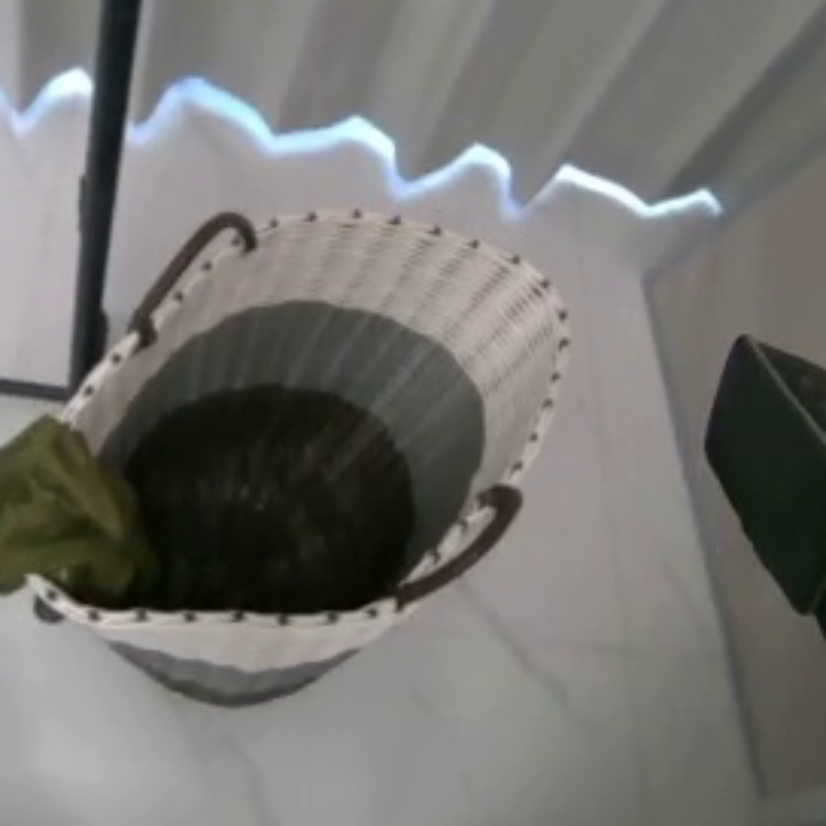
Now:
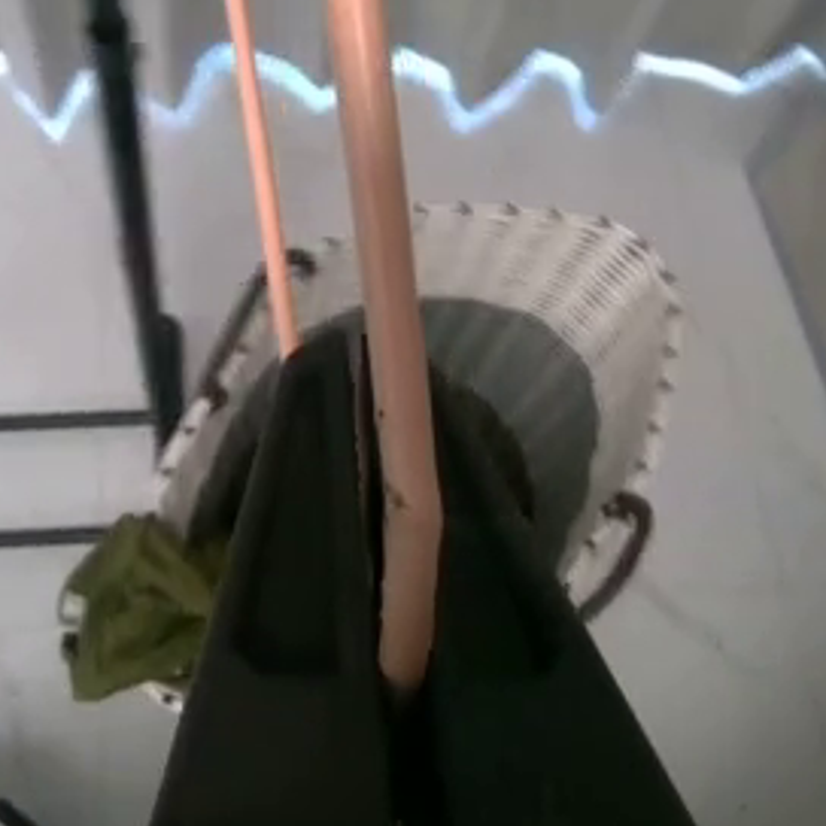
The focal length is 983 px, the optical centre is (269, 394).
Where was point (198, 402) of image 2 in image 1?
[128, 336]
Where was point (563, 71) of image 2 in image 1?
[495, 165]
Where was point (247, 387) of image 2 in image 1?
[177, 338]
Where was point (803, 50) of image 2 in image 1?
[703, 190]
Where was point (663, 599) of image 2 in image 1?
[517, 647]
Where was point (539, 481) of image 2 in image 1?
[422, 502]
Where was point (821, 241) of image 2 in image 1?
[698, 352]
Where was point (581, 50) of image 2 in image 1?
[513, 149]
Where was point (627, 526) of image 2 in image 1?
[495, 512]
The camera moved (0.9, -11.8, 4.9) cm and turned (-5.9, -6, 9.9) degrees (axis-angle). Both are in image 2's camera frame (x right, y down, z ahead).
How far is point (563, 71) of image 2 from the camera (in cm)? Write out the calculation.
Match in image 1: (495, 165)
Lens distortion: small
With the camera's turn undone = (495, 165) rotated by (5.9, 6, -9.9) degrees = (560, 0)
Parallax in y = 0 - 71 = -71 px
Pixels from centre = 0 - 394 = -394 px
Depth = (focal length × move down - pixels from centre × move ahead) / parallax = (983 × (-11.8) - (-394) × 4.9) / (-71) = (-11599.4 - (-1930.6)) / (-71) = -9668.8 / (-71) = 136.2 cm
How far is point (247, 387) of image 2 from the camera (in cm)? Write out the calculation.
Match in image 1: (177, 338)
Lens distortion: small
With the camera's turn undone = (177, 338) rotated by (5.9, 6, -9.9) degrees = (262, 244)
Parallax in y = 244 - 387 = -143 px
Pixels from centre = 244 - 394 = -150 px
Depth = (focal length × move down - pixels from centre × move ahead) / parallax = (983 × (-11.8) - (-150) × 4.9) / (-143) = (-11599.4 - (-735)) / (-143) = -10864.4 / (-143) = 76.0 cm
